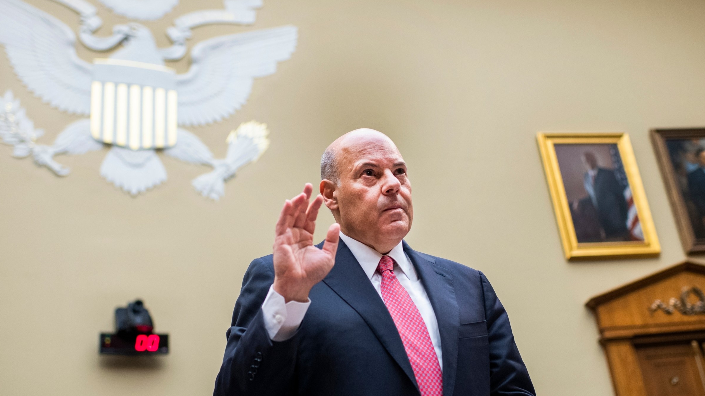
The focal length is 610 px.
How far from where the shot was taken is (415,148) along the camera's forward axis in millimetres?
6673

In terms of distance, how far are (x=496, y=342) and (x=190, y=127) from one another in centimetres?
476

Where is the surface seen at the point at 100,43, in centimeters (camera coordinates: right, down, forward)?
(-254, -156, 616)

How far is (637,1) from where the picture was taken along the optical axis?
808 centimetres

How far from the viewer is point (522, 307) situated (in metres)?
6.28

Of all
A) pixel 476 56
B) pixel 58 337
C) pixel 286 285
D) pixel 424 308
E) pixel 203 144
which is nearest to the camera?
pixel 286 285

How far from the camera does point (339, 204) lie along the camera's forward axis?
2399mm

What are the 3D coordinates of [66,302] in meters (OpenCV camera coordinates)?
(-2.50, 0.92, 5.35)

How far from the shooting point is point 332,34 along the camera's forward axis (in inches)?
277

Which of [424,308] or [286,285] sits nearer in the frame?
[286,285]

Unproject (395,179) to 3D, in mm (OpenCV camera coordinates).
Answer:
(163, -71, 2308)

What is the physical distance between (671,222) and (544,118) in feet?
6.03

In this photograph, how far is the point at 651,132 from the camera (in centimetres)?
727

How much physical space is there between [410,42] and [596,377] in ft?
13.8

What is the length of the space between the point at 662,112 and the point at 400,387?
6.89 m

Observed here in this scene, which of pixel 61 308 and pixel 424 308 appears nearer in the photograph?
pixel 424 308

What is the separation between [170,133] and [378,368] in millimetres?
4795

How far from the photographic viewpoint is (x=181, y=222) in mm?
5839

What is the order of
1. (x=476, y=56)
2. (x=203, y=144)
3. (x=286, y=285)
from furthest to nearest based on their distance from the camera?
(x=476, y=56), (x=203, y=144), (x=286, y=285)

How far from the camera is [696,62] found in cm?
785

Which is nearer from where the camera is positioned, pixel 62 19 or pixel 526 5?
pixel 62 19

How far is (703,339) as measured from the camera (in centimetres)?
645

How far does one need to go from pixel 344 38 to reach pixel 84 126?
2.99 meters
